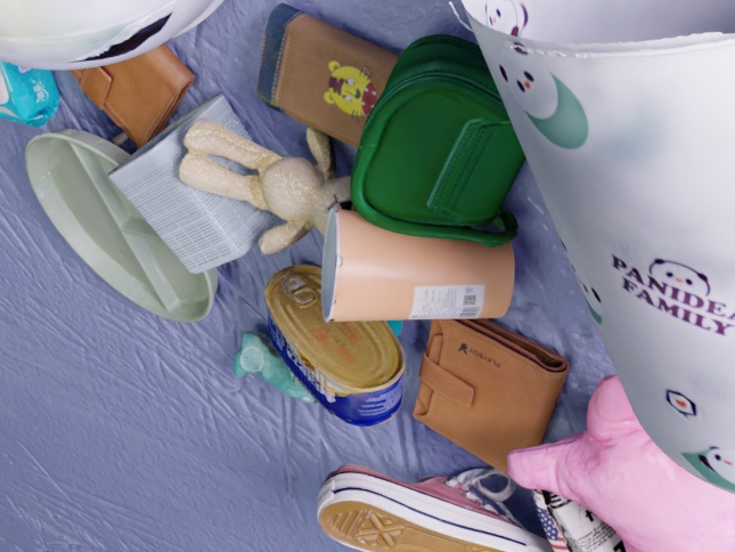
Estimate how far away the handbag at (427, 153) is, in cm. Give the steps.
Endpoints: (438, 34), (438, 238)
Physical span ≈ 12.9 cm
Span in the image = 238 − 34 = 204 px
Focal length ≈ 1050 px
Distance = focal length × physical span / span in the image = 1050 × 12.9 / 204 = 66.4 cm
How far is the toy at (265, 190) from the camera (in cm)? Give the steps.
Endpoints: (180, 180), (350, 181)
Physical span ≈ 12.5 cm
Span in the image = √((350 − 180)² + (181 − 180)²) = 170 px
Distance = focal length × physical span / span in the image = 1050 × 12.5 / 170 = 77.2 cm
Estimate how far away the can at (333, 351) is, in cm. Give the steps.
Endpoints: (265, 288), (401, 402)
Physical span ≈ 14.2 cm
Span in the image = √((401 − 265)² + (402 − 288)²) = 177 px
Distance = focal length × physical span / span in the image = 1050 × 14.2 / 177 = 84.2 cm
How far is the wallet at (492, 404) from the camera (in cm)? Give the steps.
Endpoints: (423, 354), (551, 418)
Physical span ≈ 11.1 cm
Span in the image = √((551 − 423)² + (418 − 354)²) = 143 px
Distance = focal length × physical span / span in the image = 1050 × 11.1 / 143 = 81.5 cm
